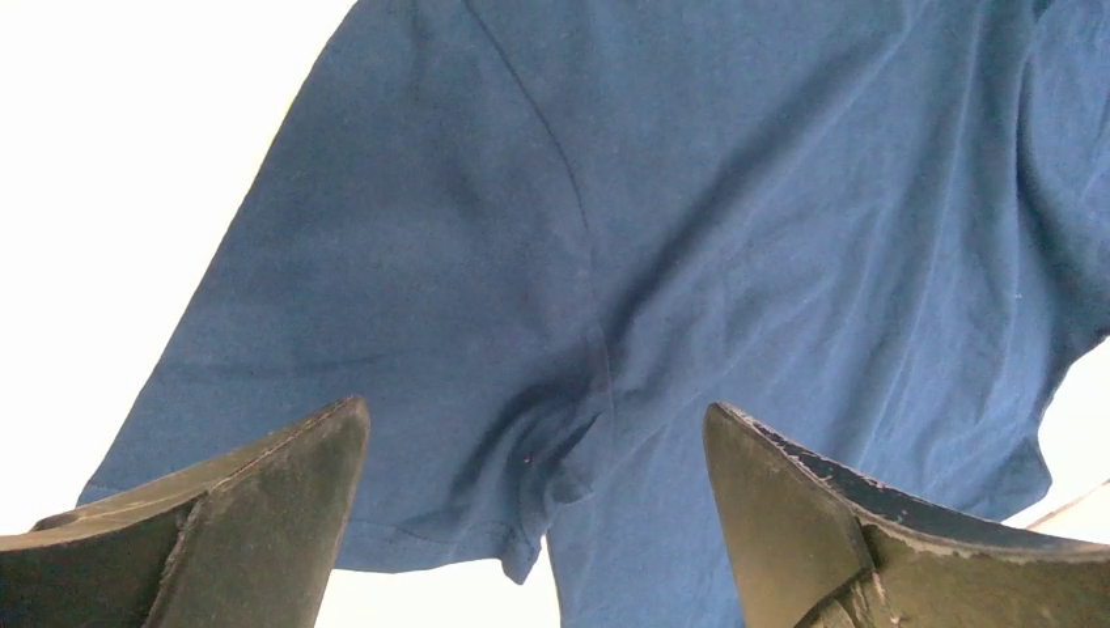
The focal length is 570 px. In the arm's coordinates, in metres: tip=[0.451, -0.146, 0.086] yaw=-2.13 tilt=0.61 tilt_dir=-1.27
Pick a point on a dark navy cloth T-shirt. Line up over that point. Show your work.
Dark navy cloth T-shirt: at (614, 212)
Going straight down, the gripper lands at: (462, 317)
Offset right in the picture ≈ 0.061 m
Offset up in the picture ≈ 0.034 m
Picture right, in the arm's axes = (cos(yaw), sin(yaw)) = (cos(-2.13), sin(-2.13)) = (-0.531, -0.848)
Picture up, in the arm's axes = (-sin(yaw), cos(yaw)) = (0.848, -0.531)
Move = offset right × picture right + offset up × picture up = 0.061 × (-0.531, -0.848) + 0.034 × (0.848, -0.531) = (-0.004, -0.070) m
New position = tip + move = (0.451, -0.146) + (-0.004, -0.070) = (0.447, -0.216) m
Distance to move = √((-0.004)² + (-0.070)²) = 0.070 m
Lined up before the move (within 0.02 m)? 0.070 ≥ 0.02, so no
